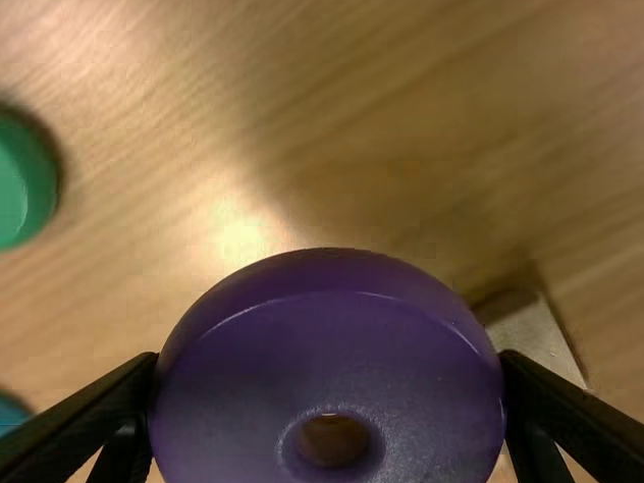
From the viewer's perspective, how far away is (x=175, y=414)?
77 millimetres

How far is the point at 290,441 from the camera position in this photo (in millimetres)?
81

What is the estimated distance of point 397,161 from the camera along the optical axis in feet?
0.54

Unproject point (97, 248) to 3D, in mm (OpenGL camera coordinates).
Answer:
(-99, -3, -174)

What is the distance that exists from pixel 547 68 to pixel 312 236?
0.11 meters

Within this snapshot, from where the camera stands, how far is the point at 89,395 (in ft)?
0.22

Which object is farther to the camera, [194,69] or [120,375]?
[194,69]

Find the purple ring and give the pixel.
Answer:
(229,374)

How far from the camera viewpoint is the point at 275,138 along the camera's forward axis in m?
0.16

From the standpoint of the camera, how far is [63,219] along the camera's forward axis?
16.9cm

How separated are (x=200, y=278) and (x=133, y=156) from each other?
59mm

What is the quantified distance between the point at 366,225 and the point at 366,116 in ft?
0.15

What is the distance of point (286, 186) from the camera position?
16.6 centimetres

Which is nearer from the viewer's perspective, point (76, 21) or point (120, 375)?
point (120, 375)

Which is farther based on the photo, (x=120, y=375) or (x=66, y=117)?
(x=66, y=117)

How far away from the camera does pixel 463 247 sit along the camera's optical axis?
0.590 feet

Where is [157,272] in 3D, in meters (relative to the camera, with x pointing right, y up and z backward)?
(-0.074, -0.014, -0.180)

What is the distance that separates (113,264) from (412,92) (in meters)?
0.15
